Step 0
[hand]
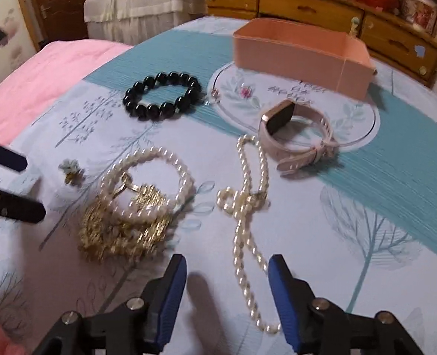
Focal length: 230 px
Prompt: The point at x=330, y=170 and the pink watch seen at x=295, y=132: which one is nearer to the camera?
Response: point at x=330, y=170

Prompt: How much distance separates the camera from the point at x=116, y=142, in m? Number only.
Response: 0.206

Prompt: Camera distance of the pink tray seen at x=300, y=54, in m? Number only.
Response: 0.226

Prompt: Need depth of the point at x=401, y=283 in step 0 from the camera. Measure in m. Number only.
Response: 0.108

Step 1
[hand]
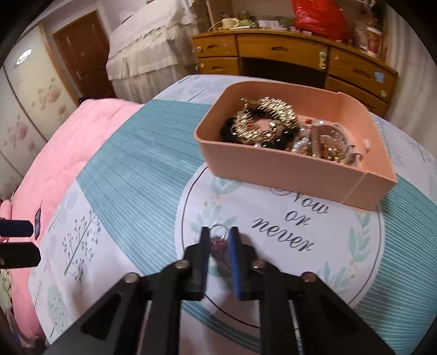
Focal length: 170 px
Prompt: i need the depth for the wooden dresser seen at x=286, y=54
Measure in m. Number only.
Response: 0.570

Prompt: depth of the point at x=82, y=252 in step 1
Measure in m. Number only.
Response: 0.143

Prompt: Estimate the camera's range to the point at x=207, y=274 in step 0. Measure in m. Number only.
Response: 0.128

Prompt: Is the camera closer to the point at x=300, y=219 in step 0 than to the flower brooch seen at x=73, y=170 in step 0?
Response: Yes.

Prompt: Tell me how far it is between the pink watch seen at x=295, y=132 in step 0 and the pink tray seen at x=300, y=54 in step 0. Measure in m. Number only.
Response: 0.110

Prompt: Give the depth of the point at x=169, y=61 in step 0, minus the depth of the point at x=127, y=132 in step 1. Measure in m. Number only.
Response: 0.053

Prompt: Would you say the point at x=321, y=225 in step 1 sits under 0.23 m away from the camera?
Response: Yes.

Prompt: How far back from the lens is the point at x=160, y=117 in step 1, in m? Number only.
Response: 0.254

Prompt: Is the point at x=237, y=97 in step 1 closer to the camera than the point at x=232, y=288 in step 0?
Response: No.

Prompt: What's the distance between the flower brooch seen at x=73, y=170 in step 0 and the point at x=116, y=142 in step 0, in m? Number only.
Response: 0.051

